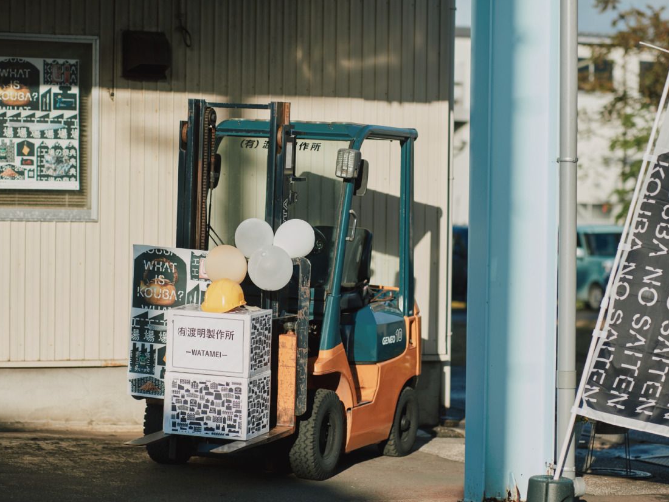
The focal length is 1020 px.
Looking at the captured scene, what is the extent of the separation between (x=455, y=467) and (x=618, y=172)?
3027cm

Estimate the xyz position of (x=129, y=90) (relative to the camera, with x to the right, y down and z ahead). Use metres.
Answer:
(-1.97, -1.53, 9.80)

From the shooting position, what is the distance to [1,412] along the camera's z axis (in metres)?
9.51

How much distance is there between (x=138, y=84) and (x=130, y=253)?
5.32ft

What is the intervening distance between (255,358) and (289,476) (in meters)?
1.33

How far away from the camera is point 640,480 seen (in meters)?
8.39

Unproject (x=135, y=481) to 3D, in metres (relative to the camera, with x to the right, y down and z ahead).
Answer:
(-1.45, 1.67, 7.46)

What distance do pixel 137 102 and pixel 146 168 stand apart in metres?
0.63

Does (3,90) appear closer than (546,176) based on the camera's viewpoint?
No

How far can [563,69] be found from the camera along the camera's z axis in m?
6.80

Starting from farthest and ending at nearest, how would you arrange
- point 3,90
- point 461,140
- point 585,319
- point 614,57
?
point 461,140
point 614,57
point 585,319
point 3,90

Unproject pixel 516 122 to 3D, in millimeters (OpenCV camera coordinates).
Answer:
(1265, -899, 7074)

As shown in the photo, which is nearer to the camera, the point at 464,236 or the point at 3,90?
the point at 3,90

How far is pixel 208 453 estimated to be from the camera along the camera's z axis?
7407 mm

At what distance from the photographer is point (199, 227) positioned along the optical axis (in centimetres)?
786

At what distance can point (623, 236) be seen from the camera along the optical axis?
6282mm

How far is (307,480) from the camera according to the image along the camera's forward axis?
7712mm

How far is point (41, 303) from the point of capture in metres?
9.66

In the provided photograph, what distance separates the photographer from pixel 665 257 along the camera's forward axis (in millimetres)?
6425

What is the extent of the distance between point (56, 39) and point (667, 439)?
7.30 meters

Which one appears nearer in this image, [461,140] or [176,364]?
[176,364]

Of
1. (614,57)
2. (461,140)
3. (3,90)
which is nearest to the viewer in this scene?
(3,90)

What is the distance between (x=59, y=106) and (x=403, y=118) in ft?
11.1
